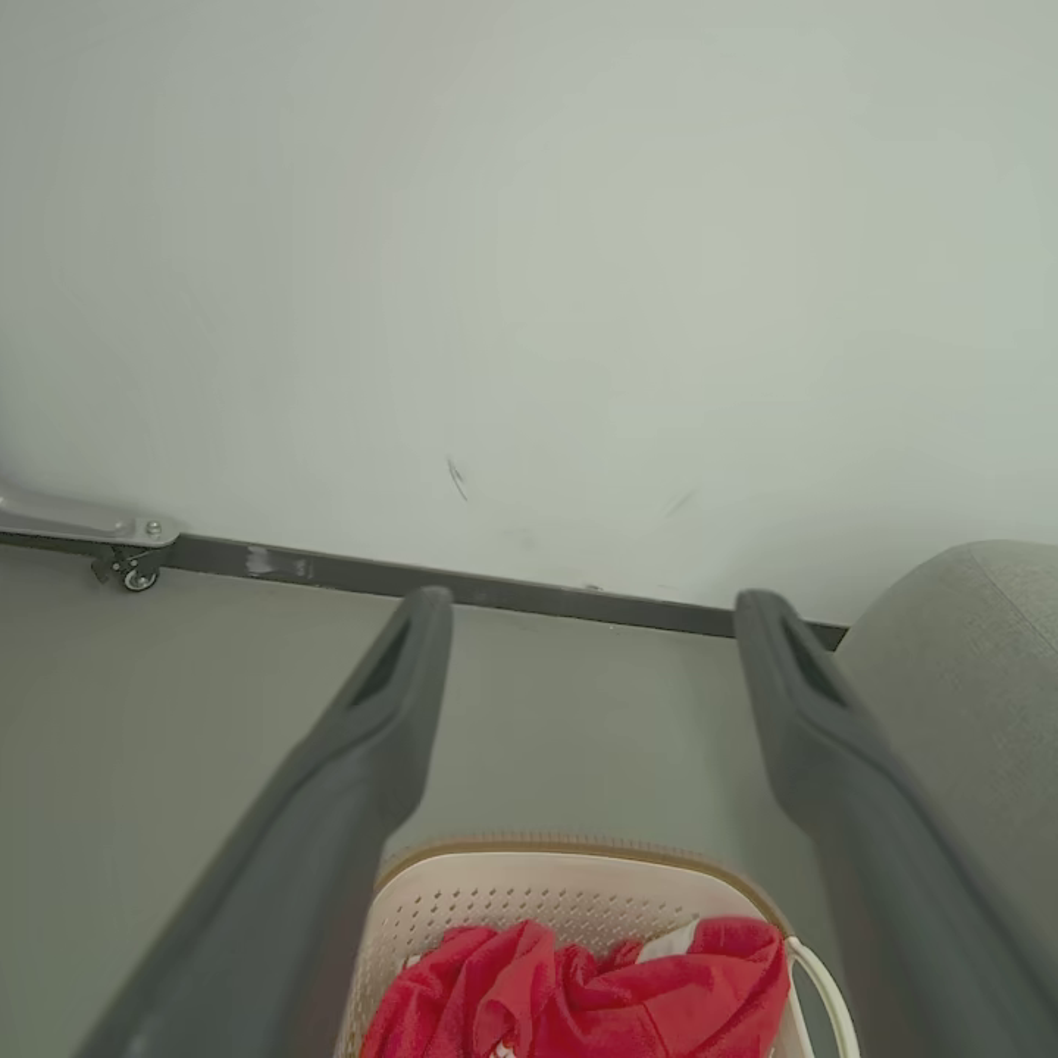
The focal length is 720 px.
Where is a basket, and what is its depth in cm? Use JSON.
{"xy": [612, 894], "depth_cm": 51.9}
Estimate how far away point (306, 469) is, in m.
0.80
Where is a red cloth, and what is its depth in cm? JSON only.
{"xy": [494, 989], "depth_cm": 41.2}
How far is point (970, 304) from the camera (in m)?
0.79
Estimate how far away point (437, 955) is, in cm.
47.1
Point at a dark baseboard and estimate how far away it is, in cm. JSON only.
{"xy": [200, 553], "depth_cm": 82.6}
